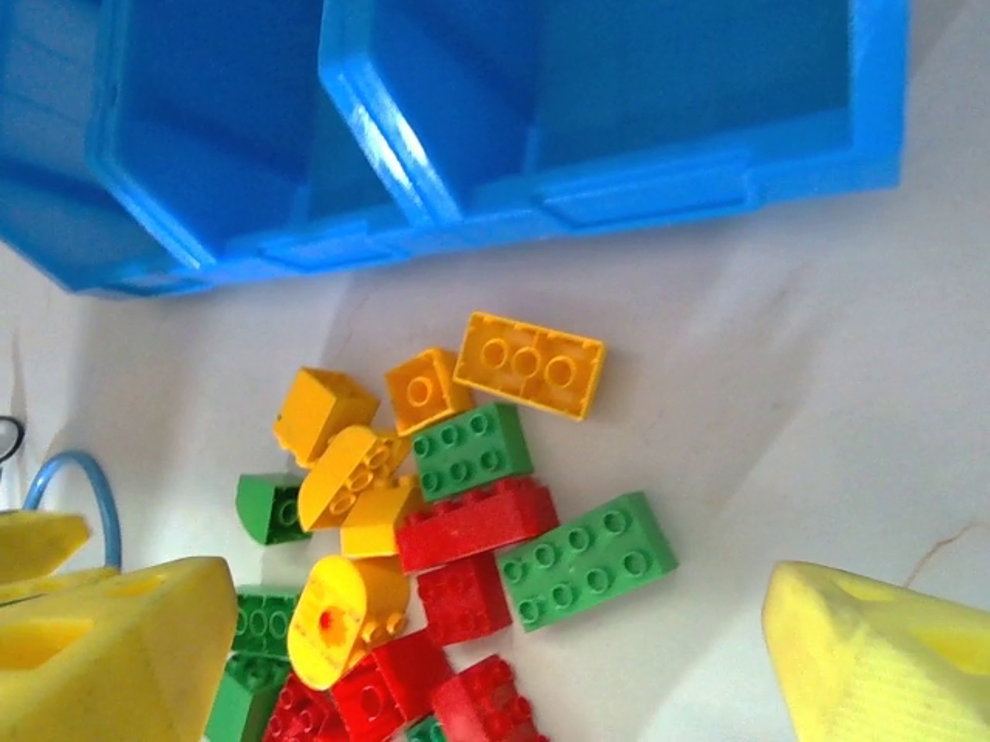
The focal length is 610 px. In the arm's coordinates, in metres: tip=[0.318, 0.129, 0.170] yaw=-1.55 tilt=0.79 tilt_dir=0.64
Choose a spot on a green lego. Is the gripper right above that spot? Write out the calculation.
Green lego: at (266, 495)
Where the gripper would land: (711, 516)
Gap right in the picture ≈ -0.212 m
Gap up in the picture ≈ 0.001 m
Picture right, in the arm's axes = (cos(yaw), sin(yaw)) = (cos(-1.55), sin(-1.55)) = (0.021, -1.000)
Picture up, in the arm's axes = (-sin(yaw), cos(yaw)) = (1.000, 0.021)
Move = gap right × picture right + gap up × picture up = -0.212 × (0.021, -1.000) + 0.001 × (1.000, 0.021) = (-0.003, 0.212) m
New position = tip + move = (0.318, 0.129) + (-0.003, 0.212) = (0.315, 0.341) m
Distance to move = √((-0.003)² + 0.212²) = 0.212 m
Lined up (within 0.02 m)? 0.212 ≥ 0.02, so no
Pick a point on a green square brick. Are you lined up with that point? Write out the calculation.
Green square brick: at (266, 609)
Where the gripper would land: (711, 516)
Gap right in the picture ≈ -0.223 m
Gap up in the picture ≈ -0.058 m
Picture right, in the arm's axes = (cos(yaw), sin(yaw)) = (cos(-1.55), sin(-1.55)) = (0.021, -1.000)
Picture up, in the arm's axes = (-sin(yaw), cos(yaw)) = (1.000, 0.021)
Move = gap right × picture right + gap up × picture up = -0.223 × (0.021, -1.000) + (-0.058) × (1.000, 0.021) = (-0.063, 0.222) m
New position = tip + move = (0.318, 0.129) + (-0.063, 0.222) = (0.255, 0.351) m
Distance to move = √((-0.063)² + 0.222²) = 0.231 m
Lined up (within 0.02 m)? 0.231 ≥ 0.02, so no
